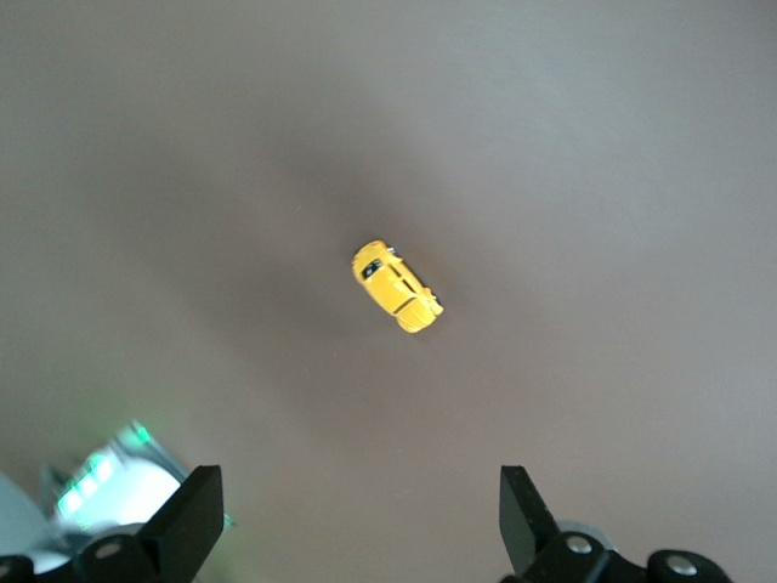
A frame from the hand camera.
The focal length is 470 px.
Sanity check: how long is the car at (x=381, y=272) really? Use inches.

4.1

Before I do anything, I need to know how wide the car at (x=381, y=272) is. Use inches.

1.9

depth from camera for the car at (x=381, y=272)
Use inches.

18.4

